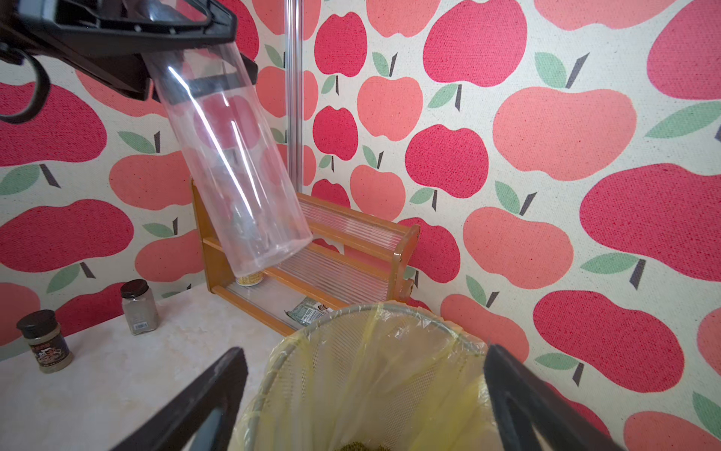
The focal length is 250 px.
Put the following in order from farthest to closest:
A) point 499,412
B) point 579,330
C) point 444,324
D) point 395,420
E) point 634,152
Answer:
point 579,330 > point 634,152 > point 395,420 > point 444,324 > point 499,412

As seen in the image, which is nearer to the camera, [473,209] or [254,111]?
[254,111]

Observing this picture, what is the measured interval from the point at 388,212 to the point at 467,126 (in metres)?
0.267

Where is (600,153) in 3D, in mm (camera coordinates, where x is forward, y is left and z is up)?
(396, -375, 94)

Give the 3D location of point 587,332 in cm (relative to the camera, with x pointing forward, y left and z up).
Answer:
(44.9, -40.1, -19.1)

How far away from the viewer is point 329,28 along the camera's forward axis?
667 millimetres

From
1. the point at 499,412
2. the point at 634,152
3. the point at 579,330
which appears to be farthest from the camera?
the point at 579,330

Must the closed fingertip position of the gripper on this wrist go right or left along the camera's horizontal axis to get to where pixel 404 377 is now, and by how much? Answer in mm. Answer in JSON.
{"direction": "right", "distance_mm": 51}

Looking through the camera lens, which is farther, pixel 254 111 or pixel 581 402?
pixel 581 402

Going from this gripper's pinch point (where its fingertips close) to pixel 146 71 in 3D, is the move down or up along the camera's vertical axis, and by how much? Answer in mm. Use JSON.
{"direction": "up", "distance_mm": 130}

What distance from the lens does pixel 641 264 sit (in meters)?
0.390

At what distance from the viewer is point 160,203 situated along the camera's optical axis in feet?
2.038

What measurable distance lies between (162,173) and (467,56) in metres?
0.717

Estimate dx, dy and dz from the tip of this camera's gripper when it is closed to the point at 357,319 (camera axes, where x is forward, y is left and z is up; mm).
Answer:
(210, 7, -64)

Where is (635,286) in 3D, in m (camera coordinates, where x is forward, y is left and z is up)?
(0.398, -0.432, -0.101)

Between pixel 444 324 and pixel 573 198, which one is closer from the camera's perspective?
pixel 444 324

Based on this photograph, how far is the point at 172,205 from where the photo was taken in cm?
64.4

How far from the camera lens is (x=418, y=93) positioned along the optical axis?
0.552 metres

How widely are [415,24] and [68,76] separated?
0.660 meters

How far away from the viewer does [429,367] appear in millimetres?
297

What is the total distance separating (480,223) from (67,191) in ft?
2.733

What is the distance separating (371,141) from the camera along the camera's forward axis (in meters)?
0.656

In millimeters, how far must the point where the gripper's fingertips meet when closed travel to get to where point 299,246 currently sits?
87

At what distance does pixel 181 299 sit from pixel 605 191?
3.007 ft

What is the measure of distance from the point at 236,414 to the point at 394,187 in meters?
0.582

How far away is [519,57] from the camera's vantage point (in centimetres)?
43.1

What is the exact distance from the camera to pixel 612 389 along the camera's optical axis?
0.441 metres
